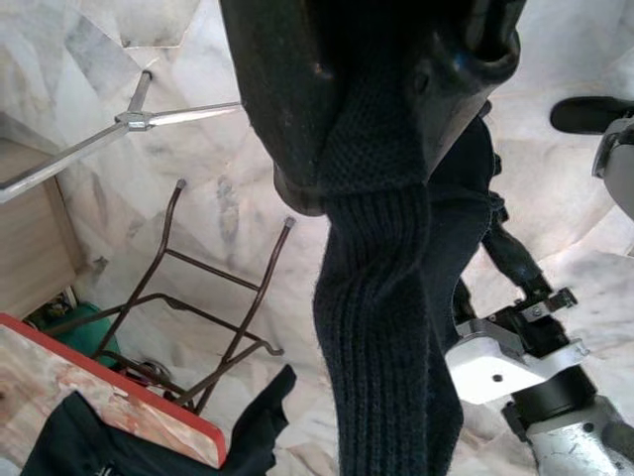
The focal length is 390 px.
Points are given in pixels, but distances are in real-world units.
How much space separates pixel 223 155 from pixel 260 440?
766mm

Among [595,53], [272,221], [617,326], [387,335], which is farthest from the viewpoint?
[272,221]

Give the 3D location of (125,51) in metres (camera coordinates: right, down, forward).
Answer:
(-0.540, -0.538, 1.097)

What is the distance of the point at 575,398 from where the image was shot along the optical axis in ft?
0.83

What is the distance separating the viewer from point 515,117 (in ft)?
2.62

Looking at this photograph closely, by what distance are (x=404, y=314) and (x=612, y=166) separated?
17.65 inches

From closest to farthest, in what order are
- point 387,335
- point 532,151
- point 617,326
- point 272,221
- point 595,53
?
point 387,335
point 595,53
point 532,151
point 617,326
point 272,221

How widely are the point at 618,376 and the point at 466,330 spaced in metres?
1.09

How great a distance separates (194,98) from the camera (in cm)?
108.6

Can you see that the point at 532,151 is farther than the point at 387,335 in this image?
Yes

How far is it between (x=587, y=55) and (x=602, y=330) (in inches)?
25.76

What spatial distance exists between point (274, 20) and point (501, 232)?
28.7 centimetres

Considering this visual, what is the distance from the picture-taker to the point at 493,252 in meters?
0.31

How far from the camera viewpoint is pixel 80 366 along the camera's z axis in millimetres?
652

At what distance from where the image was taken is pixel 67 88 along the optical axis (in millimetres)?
1262

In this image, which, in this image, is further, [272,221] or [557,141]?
[272,221]

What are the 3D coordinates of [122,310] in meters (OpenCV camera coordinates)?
(-0.591, 0.203, 1.187)

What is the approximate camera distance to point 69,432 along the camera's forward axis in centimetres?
69.8

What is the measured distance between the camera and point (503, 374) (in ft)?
0.76

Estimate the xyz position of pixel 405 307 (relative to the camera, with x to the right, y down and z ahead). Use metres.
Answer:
(0.013, 0.010, 0.061)

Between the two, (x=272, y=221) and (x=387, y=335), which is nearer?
(x=387, y=335)

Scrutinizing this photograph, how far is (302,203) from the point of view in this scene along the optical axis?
8.7 cm

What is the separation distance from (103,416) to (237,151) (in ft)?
2.37
